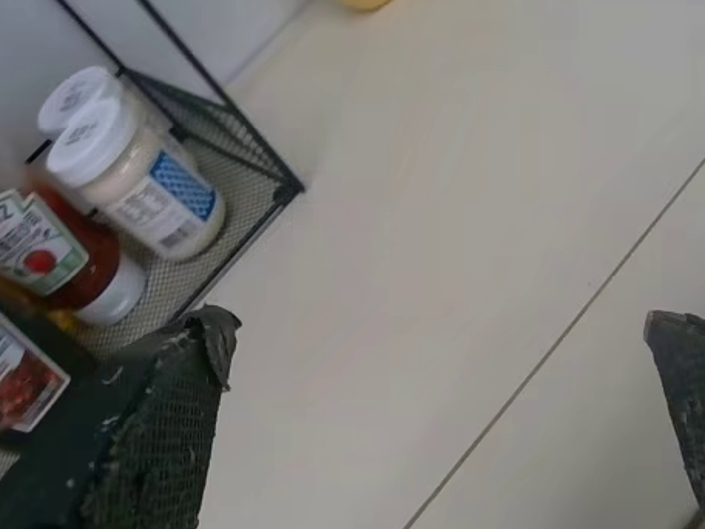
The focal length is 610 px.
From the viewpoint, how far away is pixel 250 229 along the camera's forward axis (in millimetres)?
400

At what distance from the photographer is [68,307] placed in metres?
0.39

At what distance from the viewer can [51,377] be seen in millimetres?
350

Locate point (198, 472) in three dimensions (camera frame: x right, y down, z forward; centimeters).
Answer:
(-2.2, 2.9, 8.6)

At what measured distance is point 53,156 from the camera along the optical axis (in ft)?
1.17

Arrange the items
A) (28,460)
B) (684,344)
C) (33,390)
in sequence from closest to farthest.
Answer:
1. (28,460)
2. (684,344)
3. (33,390)

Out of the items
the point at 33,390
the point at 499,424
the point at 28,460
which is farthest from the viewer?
the point at 33,390

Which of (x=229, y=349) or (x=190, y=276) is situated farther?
(x=190, y=276)

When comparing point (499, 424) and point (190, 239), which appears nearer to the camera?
point (499, 424)

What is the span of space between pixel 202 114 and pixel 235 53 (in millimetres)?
120

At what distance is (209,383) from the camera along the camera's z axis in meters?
0.09

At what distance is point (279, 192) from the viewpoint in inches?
15.82

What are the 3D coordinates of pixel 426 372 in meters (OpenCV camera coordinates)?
(0.033, 0.049, 0.274)

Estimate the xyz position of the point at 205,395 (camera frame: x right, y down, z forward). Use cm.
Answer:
(-2.2, 1.9, 9.1)

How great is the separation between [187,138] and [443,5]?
0.22 m

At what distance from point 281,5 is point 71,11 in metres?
0.18

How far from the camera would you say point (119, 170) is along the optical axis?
0.35m

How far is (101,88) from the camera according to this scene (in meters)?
0.38

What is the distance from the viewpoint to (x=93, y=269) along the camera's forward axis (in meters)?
0.38

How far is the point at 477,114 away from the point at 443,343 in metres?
0.15

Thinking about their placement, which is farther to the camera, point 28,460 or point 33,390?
point 33,390

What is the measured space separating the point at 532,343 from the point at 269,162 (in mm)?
233

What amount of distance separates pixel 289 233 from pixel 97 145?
117 mm
